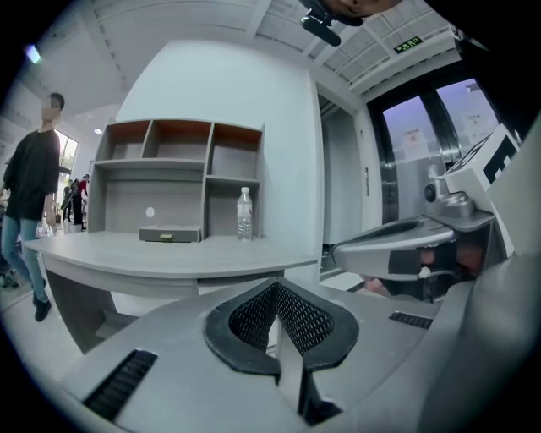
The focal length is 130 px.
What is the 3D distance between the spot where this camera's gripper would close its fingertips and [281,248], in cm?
32.6

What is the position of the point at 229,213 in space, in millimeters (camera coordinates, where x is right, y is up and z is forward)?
(-235, 1, 641)

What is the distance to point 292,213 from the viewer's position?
2.697ft

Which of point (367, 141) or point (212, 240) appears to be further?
point (367, 141)

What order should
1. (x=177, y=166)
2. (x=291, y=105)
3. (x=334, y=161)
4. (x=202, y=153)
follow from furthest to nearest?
1. (x=334, y=161)
2. (x=291, y=105)
3. (x=202, y=153)
4. (x=177, y=166)

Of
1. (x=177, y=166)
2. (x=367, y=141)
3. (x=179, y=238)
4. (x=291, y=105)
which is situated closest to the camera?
(x=179, y=238)

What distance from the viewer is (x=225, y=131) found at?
1.861ft

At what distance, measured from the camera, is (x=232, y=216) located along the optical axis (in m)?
0.648

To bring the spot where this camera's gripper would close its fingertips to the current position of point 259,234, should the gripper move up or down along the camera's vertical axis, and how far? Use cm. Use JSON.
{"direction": "down", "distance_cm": 4.7}

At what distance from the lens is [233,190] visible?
0.647 metres

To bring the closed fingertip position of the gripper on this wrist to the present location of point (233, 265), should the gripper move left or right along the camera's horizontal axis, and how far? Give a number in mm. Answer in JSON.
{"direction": "left", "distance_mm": 96}

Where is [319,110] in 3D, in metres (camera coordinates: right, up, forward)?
(0.794, 1.824, 1.826)

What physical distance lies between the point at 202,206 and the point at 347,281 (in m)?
1.396

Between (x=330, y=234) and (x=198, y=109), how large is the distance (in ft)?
7.335

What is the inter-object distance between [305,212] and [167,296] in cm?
82.5

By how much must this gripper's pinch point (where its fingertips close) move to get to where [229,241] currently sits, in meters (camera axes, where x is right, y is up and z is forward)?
(-0.192, -0.059, 0.386)

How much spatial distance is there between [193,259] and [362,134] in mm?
2064

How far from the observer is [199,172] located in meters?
0.571

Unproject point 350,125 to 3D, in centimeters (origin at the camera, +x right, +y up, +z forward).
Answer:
(123.3, 144.2, 166.8)

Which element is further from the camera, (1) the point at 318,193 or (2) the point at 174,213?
(1) the point at 318,193

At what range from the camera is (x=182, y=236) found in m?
0.402

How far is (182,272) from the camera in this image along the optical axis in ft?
0.642

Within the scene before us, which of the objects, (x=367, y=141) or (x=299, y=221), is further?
(x=367, y=141)

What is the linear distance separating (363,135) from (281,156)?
1.393 m

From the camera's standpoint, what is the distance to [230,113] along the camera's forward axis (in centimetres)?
63.8

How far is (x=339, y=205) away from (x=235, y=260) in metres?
1.997

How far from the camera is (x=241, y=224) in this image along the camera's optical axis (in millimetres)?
508
